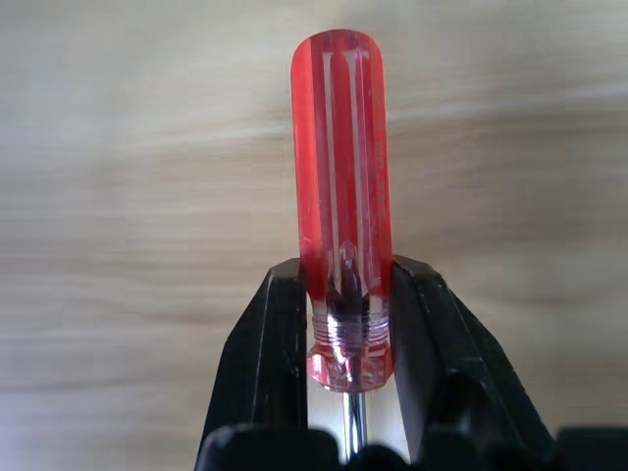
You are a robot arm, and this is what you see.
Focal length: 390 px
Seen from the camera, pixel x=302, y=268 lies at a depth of 3.8 inches.
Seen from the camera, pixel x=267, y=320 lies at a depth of 2.9 inches.
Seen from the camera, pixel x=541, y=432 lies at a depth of 2.2 inches.
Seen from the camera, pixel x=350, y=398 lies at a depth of 4.4 inches.
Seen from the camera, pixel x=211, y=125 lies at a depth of 5.4 inches.
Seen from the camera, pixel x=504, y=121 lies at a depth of 4.5 inches.
